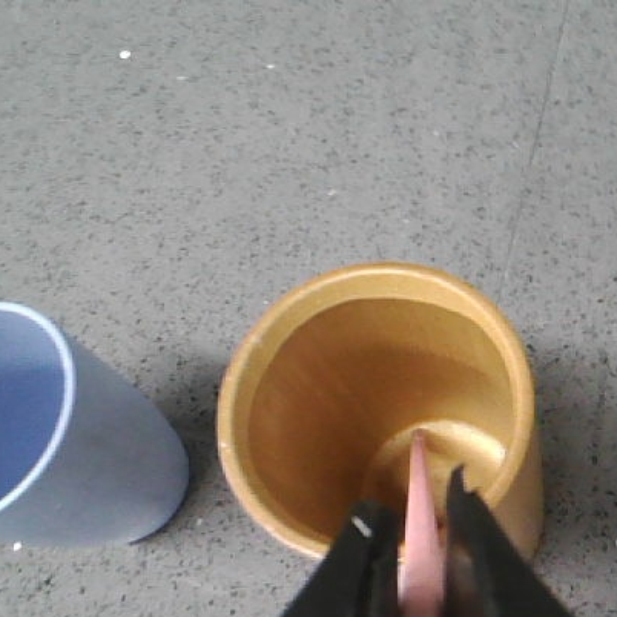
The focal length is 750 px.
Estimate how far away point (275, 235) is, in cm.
37.9
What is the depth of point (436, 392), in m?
0.28
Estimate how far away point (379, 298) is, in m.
0.21
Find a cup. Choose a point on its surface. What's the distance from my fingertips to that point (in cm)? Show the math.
Where the fingertips would meet: at (424, 558), depth ≈ 11.7 cm
Cup: at (2, 398), depth ≈ 29.2 cm
Forward = object depth - fingertip depth = 29.2 - 11.7 = 17.5 cm
Right of the fingertips ≈ -15.7 cm
Down from the fingertips ≈ -1.4 cm
Total distance = √(forward² + right² + down²) = √(17.5² + (-15.7)² + (-1.4)²) = 23.6 cm
